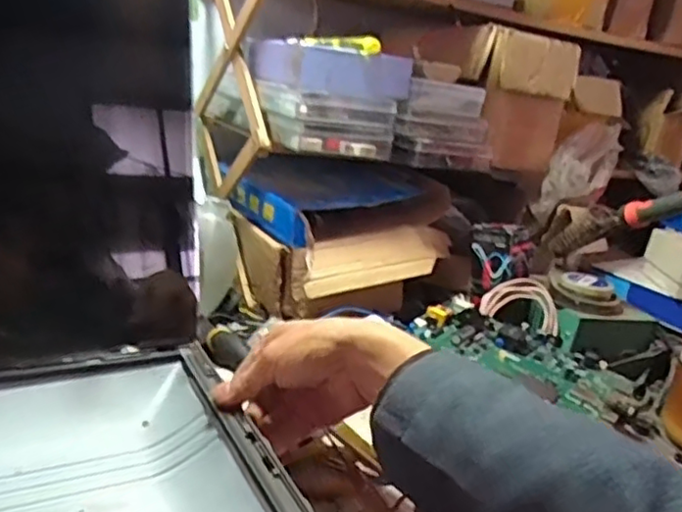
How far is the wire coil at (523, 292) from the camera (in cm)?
71.2
